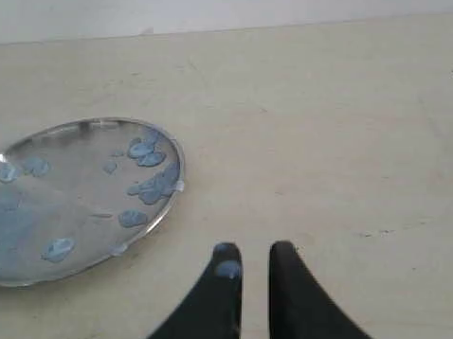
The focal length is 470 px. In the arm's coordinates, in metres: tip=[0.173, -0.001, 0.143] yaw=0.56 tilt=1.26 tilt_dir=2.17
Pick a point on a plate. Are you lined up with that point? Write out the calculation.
Plate: pixel (51, 216)
Going straight down, the gripper lands: below the image
Error right in the image: about -0.182 m
Error up in the image: about 0.188 m
Image right, in the arm's axes = (cos(yaw), sin(yaw)) = (cos(0.56), sin(0.56)) = (0.847, 0.531)
Image up, in the arm's axes = (-sin(yaw), cos(yaw)) = (-0.531, 0.847)
Move = error right * image right + error up * image up = -0.182 * (0.847, 0.531) + 0.188 * (-0.531, 0.847) = (-0.254, 0.063) m
New position = tip + move = (0.173, -0.001) + (-0.254, 0.063) = (-0.081, 0.062) m
Length of the move = sqrt((-0.254)^2 + 0.063^2) = 0.262 m
Lined up (within 0.02 m)? 0.262 >= 0.02, so no
